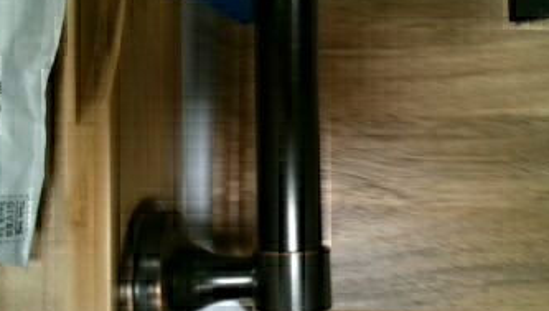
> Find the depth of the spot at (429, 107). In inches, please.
approximately 9.2 in
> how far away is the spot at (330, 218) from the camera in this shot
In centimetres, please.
approximately 23.4 cm
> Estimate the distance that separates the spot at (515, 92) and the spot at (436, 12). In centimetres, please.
approximately 5.2 cm
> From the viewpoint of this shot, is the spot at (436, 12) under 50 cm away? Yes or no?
yes
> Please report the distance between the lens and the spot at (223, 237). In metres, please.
approximately 0.234 m
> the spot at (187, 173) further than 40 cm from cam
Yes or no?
no
